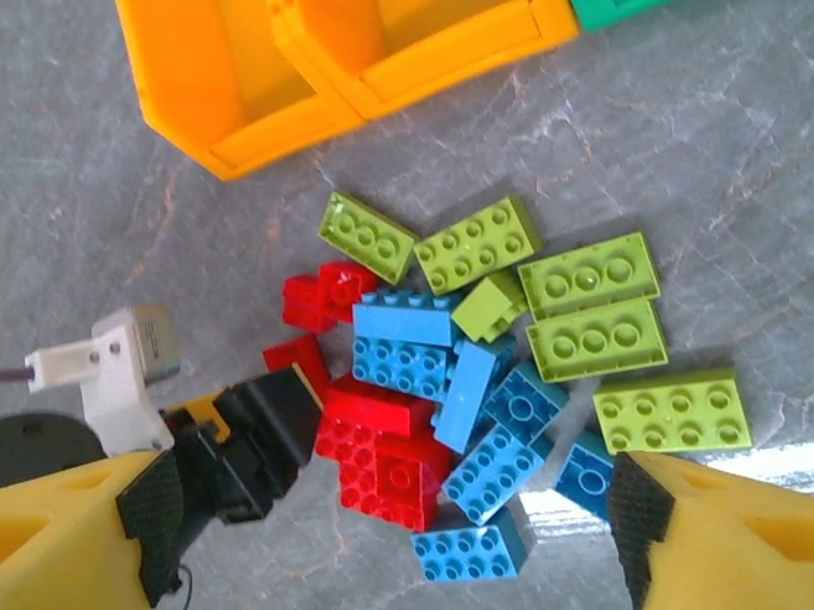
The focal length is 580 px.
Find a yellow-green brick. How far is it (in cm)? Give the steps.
Pixel: (693, 411)
Edges: (601, 422), (742, 407)
Size in the image = sqrt((742 - 601)**2 + (422 - 407)**2) = 142 px
Actual size ~ 6.3 cm
Depth = focal length * actual size / size in the image = 580 * 6.3 / 142 = 25.7 cm
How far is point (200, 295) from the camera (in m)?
0.459
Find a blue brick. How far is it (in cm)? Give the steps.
Pixel: (522, 403)
Edges: (503, 382), (549, 422)
Size in the image = sqrt((549 - 503)**2 + (422 - 382)**2) = 61 px
Actual size ~ 3.1 cm
Depth = focal length * actual size / size in the image = 580 * 3.1 / 61 = 29.5 cm
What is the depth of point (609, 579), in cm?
31.6
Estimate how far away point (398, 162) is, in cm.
34.7
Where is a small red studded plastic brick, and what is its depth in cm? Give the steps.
Pixel: (343, 279)
Edges: (328, 316), (355, 264)
Size in the image = sqrt((355 - 328)**2 + (316 - 264)**2) = 59 px
Actual size ~ 3.9 cm
Depth = focal length * actual size / size in the image = 580 * 3.9 / 59 = 38.3 cm
